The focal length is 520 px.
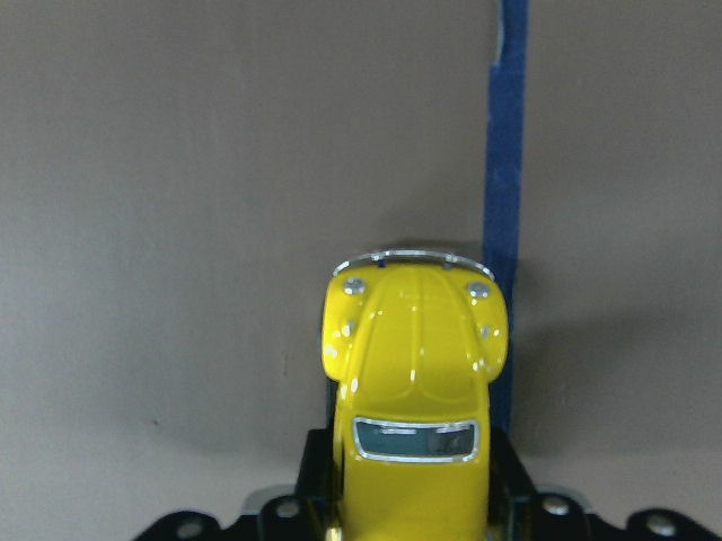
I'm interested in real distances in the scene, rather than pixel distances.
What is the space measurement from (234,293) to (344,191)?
0.149 ft

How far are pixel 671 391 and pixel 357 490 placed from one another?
105mm

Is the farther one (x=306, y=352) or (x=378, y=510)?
(x=306, y=352)

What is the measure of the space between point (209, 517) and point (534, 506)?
0.07m

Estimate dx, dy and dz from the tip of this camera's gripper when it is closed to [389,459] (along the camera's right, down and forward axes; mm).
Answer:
(-6, -14, -38)

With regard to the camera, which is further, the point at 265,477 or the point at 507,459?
the point at 265,477

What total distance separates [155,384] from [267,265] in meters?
0.05

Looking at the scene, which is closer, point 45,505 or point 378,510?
point 378,510

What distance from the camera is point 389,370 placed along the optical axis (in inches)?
4.92

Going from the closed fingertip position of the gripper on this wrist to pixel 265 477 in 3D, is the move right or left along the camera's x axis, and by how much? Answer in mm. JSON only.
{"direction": "left", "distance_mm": 43}

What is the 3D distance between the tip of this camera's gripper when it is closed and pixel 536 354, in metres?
0.05

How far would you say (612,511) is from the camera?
165 mm

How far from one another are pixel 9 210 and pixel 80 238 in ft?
0.07

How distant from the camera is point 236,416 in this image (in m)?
0.16

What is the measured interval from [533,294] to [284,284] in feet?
0.24

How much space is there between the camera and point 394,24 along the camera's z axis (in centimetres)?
14.4

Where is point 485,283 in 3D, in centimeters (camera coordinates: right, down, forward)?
(3.1, 0.3, 13.5)

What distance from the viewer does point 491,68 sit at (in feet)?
0.48

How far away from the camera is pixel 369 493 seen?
0.400 ft

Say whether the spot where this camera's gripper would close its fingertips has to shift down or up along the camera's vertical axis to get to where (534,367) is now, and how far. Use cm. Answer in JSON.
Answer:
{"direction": "up", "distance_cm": 2.8}

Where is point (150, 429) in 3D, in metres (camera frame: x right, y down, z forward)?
(-0.067, 0.050, 0.165)

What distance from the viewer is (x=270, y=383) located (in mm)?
162

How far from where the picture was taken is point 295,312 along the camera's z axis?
158 mm

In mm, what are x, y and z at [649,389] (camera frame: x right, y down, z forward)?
(88, 36, 162)

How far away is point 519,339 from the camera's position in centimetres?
16.0
